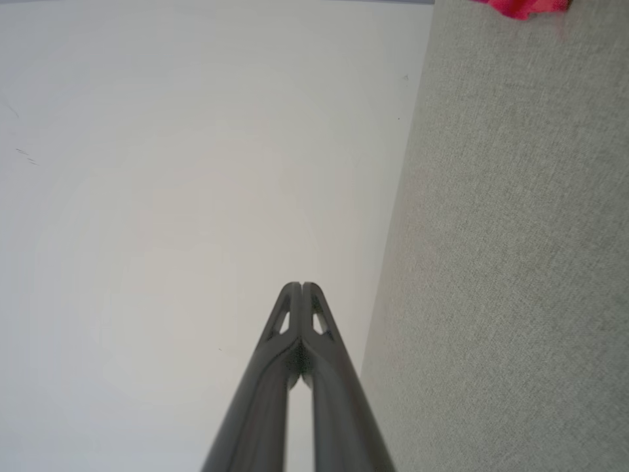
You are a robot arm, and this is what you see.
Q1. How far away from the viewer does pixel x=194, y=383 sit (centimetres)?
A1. 81.6

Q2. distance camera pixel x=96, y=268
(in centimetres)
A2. 63.7

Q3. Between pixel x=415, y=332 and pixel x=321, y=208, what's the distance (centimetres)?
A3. 36.9

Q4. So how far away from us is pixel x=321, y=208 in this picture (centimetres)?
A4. 64.8

